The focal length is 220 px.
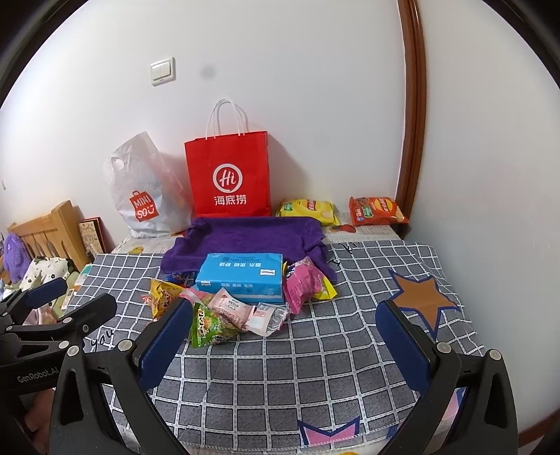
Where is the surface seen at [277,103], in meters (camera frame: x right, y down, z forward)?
(-0.020, -0.395, 0.540)

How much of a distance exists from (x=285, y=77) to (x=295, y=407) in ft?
2.42

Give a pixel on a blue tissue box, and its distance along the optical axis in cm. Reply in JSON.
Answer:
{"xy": [242, 277], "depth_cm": 36.3}

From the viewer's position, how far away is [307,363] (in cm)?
27.1

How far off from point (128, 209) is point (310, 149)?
601 mm

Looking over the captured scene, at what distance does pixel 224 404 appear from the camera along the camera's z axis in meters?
0.22

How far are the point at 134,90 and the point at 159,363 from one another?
805 millimetres

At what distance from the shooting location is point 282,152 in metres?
0.63

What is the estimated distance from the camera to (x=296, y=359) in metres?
0.28

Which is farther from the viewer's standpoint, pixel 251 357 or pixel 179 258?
pixel 179 258

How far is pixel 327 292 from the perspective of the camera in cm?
36.2

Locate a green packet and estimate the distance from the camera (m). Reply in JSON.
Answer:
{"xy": [208, 326], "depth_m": 0.283}

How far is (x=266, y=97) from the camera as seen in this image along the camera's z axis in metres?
0.53

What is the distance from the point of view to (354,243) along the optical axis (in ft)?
1.75

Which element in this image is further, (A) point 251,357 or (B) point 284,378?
(A) point 251,357

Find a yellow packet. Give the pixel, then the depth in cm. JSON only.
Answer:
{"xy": [163, 296], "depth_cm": 30.7}

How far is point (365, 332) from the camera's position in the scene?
31.0 cm

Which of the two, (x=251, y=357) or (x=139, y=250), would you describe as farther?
(x=139, y=250)

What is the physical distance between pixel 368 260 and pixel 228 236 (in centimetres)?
37.3

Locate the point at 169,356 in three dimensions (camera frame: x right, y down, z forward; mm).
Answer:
(-51, 52, 75)

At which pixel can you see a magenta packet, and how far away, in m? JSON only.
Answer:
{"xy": [303, 284], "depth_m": 0.348}
